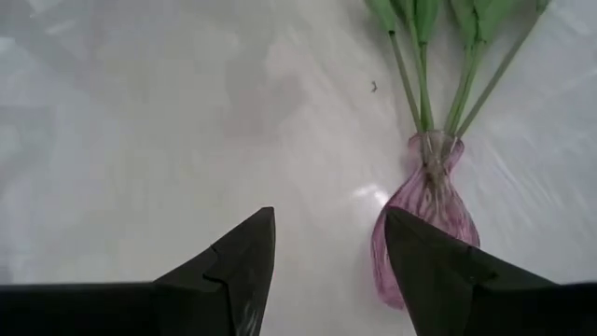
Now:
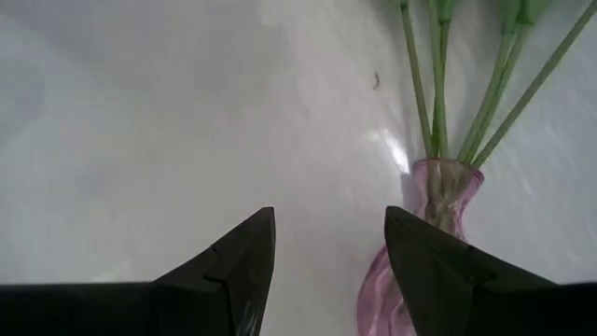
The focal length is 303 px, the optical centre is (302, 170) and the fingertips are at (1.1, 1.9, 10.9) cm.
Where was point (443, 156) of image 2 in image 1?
[431, 129]
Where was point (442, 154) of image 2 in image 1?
[430, 128]
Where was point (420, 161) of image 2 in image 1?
[412, 138]
